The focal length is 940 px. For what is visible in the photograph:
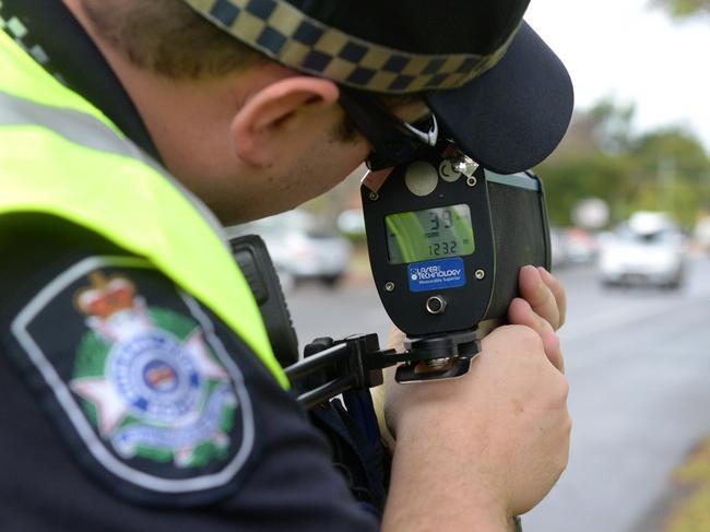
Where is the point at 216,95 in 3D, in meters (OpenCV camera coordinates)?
(-0.12, -0.15, 0.81)

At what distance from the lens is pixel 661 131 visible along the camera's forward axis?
6538 cm

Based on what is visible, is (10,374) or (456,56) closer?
(10,374)

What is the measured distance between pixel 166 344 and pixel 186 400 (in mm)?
39

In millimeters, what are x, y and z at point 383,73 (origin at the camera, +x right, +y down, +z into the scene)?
(26, -170, 833)

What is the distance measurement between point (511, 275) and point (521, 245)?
58mm

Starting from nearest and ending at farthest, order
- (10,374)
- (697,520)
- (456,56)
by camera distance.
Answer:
1. (10,374)
2. (456,56)
3. (697,520)

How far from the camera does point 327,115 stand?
2.81 ft

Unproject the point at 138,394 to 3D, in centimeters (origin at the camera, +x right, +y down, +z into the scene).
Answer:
(-14, 8, 60)

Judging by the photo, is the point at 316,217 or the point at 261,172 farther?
the point at 316,217

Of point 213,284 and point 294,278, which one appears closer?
point 213,284

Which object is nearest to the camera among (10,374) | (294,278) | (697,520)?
(10,374)

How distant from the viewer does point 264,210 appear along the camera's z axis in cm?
95

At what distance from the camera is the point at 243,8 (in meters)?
0.75

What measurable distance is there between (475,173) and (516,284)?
0.19m

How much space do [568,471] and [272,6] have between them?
488cm

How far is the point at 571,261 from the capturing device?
94.2ft

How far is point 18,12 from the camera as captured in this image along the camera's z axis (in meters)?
0.78

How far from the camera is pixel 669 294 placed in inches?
738

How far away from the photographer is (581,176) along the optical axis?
4228 cm

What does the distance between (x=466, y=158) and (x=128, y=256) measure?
53 centimetres

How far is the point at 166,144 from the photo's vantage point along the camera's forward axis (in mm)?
821

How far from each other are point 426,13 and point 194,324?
35cm
